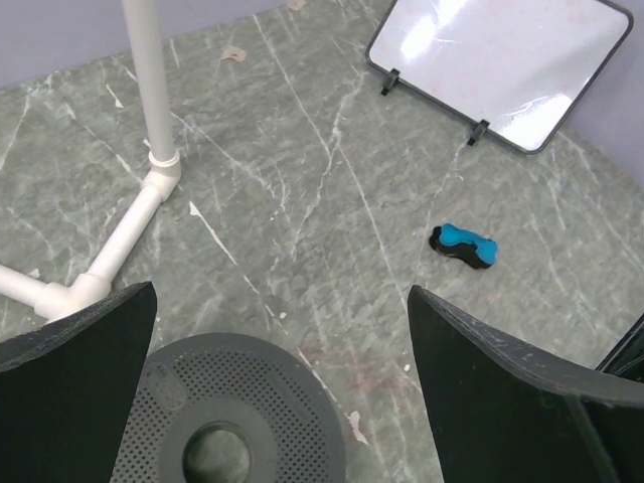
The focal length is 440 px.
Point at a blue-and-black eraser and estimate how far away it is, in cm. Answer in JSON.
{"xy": [453, 242], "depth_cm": 52.3}
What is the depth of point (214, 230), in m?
0.504
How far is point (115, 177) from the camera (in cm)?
51.7
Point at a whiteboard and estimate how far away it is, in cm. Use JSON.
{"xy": [503, 57], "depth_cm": 61.4}
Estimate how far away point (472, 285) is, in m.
0.527
